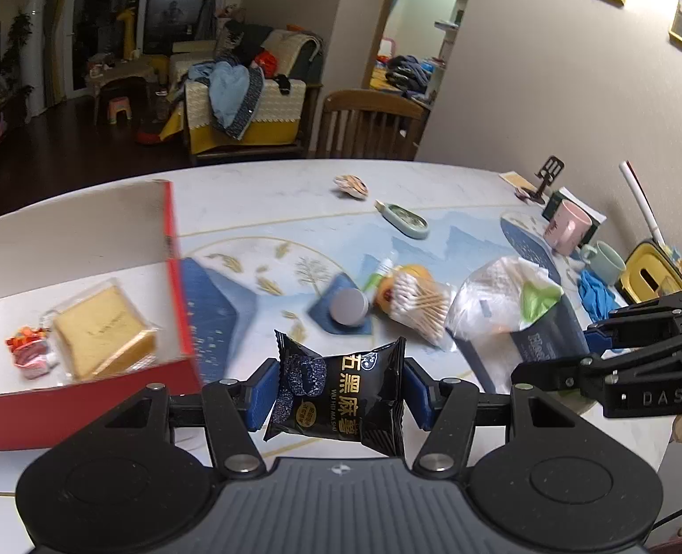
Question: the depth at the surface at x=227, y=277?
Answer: 0.362 metres.

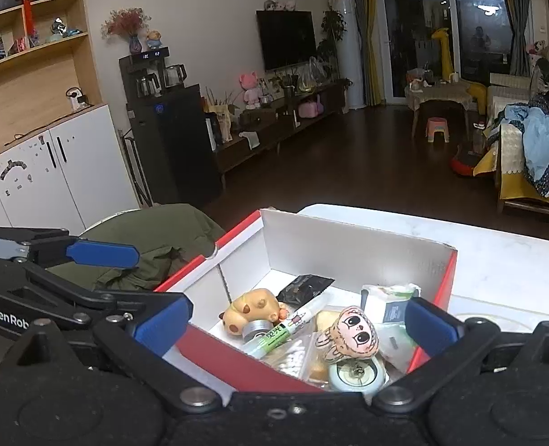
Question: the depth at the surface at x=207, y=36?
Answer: 2.576 metres.

